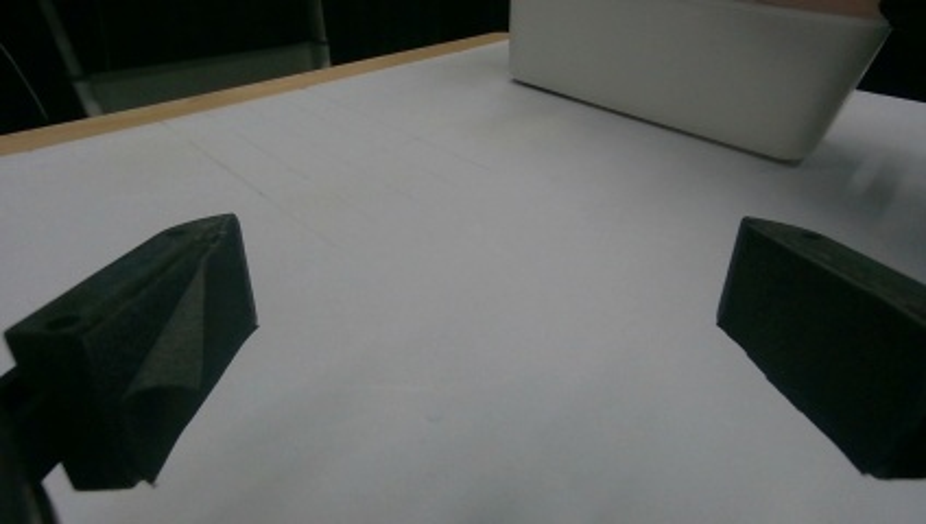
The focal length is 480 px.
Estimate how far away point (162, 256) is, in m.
0.068
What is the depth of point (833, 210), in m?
0.289
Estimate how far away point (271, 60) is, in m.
1.722
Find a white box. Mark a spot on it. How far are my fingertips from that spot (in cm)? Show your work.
Where the fingertips would meet: at (484, 241), depth ≈ 10.8 cm
White box: at (680, 66), depth ≈ 34.3 cm
Ahead = object depth − fingertip depth = 34.3 − 10.8 = 23.5 cm
Right of the fingertips ≈ 15.3 cm
Down from the fingertips ≈ -13.8 cm
Distance = √(ahead² + right² + down²) = √(23.5² + 15.3² + (-13.8)²) = 31.3 cm
